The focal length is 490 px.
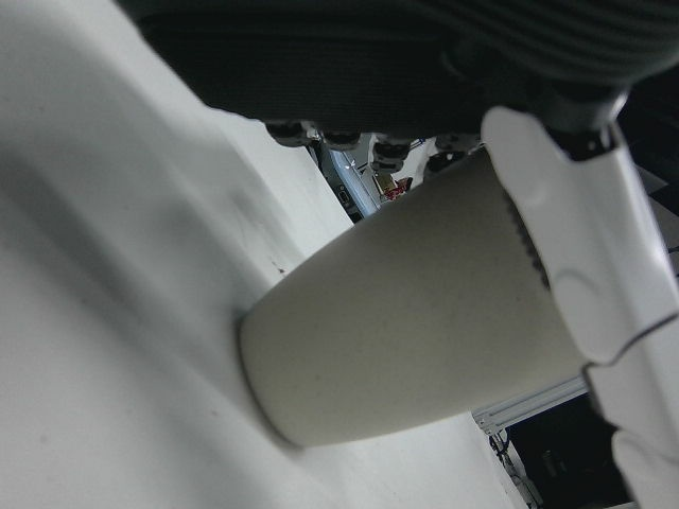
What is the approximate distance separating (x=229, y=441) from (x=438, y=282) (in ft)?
0.23

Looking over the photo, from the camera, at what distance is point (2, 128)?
109 mm

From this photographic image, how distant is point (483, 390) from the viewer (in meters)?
0.12

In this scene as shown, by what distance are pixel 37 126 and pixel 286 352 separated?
0.09 metres

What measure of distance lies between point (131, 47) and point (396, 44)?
171 mm

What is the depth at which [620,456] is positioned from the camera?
89mm

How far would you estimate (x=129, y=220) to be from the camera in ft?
0.46

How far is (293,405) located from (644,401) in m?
0.09

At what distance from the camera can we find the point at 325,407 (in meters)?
0.14

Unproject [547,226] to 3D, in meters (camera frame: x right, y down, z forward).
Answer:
(0.033, -0.004, 0.078)

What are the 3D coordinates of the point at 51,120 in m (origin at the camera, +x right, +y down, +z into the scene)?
(-0.076, -0.035, 0.128)

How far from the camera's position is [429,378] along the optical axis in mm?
122

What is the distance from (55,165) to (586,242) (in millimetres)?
119

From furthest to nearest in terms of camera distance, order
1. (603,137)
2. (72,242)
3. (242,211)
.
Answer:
1. (242,211)
2. (72,242)
3. (603,137)

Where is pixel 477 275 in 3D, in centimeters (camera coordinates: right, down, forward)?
(3.1, 0.5, 11.2)

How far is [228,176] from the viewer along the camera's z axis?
0.24m

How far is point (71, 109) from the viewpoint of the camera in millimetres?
140

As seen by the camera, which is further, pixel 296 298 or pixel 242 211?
pixel 242 211

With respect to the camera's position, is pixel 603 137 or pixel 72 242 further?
pixel 72 242

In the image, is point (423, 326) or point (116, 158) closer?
point (423, 326)

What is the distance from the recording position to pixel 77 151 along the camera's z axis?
133 millimetres

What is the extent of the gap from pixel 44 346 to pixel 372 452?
0.598 ft

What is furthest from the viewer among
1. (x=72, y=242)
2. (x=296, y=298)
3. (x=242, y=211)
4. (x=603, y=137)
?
(x=242, y=211)
